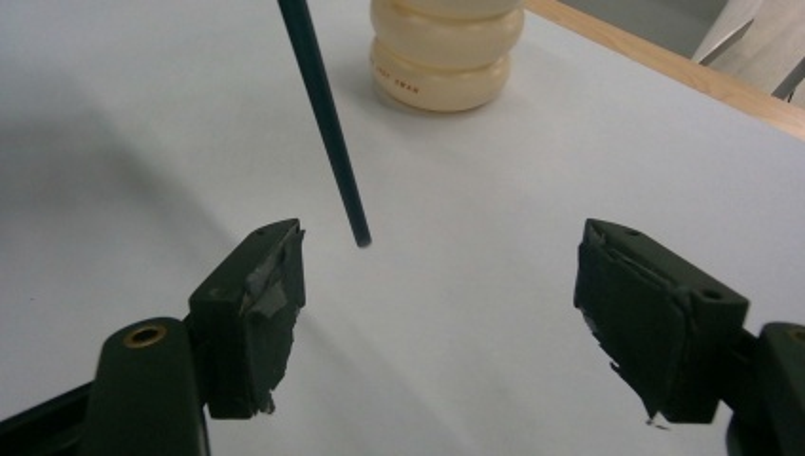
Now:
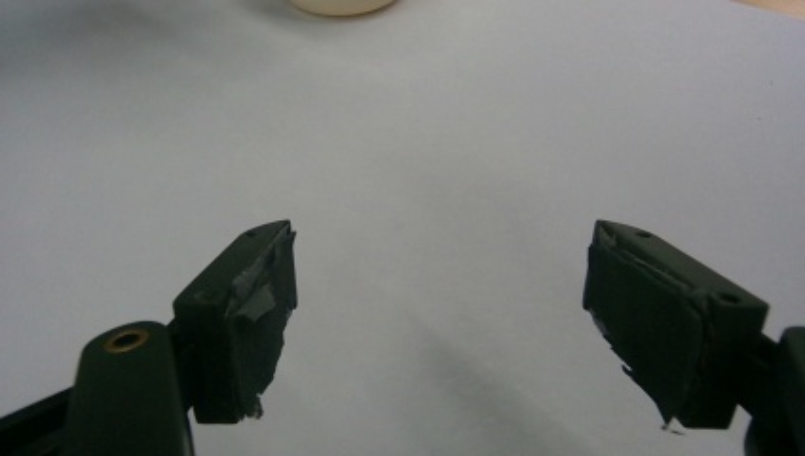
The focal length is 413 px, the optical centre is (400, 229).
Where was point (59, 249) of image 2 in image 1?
hidden
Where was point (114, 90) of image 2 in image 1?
[198, 163]
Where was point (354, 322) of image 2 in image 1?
out of view
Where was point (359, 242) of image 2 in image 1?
[458, 406]
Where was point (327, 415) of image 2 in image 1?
out of view
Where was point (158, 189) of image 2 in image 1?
hidden
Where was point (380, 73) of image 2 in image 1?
[473, 188]
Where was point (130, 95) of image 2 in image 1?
[213, 173]
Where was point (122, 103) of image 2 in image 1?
[205, 181]
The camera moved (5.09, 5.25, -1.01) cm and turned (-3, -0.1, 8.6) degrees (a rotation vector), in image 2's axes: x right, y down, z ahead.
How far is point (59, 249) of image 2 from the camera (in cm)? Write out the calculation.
Match in image 1: hidden, so can't triangulate
Estimated depth ≈ 18.2 cm
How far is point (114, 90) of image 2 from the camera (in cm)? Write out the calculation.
Match in image 1: (198, 163)
Lens distortion: small
Without the rotation = (198, 163) rotated by (3, 0.1, -8.6) degrees = (188, 172)
Disparity in y = 172 - 90 = 82 px
Pixels from centre = 172 - 229 = -57 px
Depth = (focal length * move down - pixels from centre * move ahead) / disparity = (413 * 5.25 - (-57) * (-1.01)) / 82 = (2168.25 - 57.57) / 82 = 2110.68 / 82 = 25.7 cm
